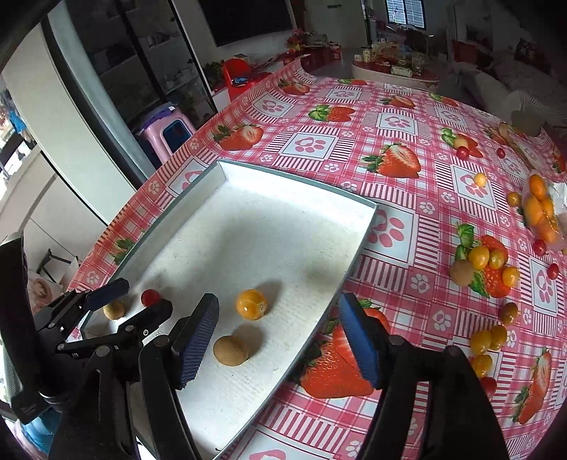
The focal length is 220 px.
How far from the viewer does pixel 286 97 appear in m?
0.415

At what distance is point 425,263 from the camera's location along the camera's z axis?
16.8cm

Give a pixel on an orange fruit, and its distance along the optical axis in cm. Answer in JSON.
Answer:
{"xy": [251, 304], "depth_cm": 15.8}

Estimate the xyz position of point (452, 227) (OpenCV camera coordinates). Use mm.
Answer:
(187, -16, 179)

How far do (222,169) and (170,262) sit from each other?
13.8cm

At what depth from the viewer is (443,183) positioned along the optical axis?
0.691 feet

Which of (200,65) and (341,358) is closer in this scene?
(341,358)

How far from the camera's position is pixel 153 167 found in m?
1.108

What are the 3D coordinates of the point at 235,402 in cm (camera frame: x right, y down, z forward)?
(-3.4, 12.7, 13.6)

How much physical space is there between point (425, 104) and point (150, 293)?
1.978ft

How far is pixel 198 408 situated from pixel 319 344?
0.118 metres

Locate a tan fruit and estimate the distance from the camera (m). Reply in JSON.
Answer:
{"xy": [230, 351], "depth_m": 0.141}

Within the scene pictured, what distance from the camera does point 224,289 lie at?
0.636 ft

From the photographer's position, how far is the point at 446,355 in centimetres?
6.0

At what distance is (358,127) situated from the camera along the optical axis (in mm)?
307

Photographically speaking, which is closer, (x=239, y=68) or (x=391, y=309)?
(x=391, y=309)

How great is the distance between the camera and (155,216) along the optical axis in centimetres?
26.4

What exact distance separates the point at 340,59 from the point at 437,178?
3979 millimetres

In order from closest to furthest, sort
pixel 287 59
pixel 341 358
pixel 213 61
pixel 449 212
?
pixel 341 358, pixel 449 212, pixel 213 61, pixel 287 59
